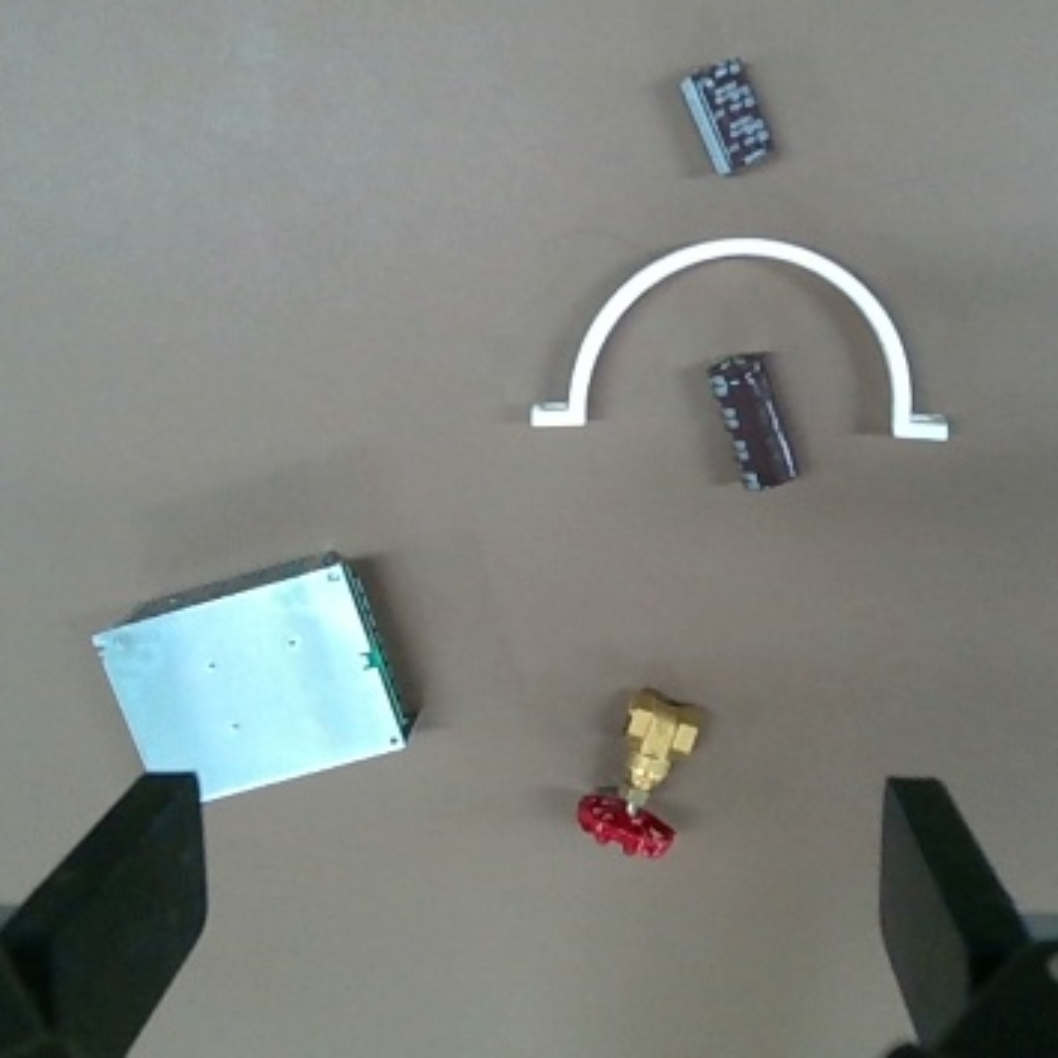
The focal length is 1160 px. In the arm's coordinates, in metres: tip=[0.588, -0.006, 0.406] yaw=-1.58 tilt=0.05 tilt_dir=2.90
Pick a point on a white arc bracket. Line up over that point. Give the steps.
White arc bracket: pixel (555, 412)
Spot straight below the gripper: (604, 413)
Offset right in the image ≈ -0.023 m
Offset up in the image ≈ 0.005 m
Image right, in the arm's axes = (cos(yaw), sin(yaw)) = (cos(-1.58), sin(-1.58)) = (-0.009, -1.000)
Image up, in the arm's axes = (-sin(yaw), cos(yaw)) = (1.000, -0.009)
Move = offset right × image right + offset up × image up = -0.023 × (-0.009, -1.000) + 0.005 × (1.000, -0.009) = (0.005, 0.023) m
Target = tip + move = (0.588, -0.006) + (0.005, 0.023) = (0.593, 0.017) m
Distance to move = √(0.005² + 0.023²) = 0.024 m
Lined up already (within 0.02 m)? 0.024 ≥ 0.02, so no
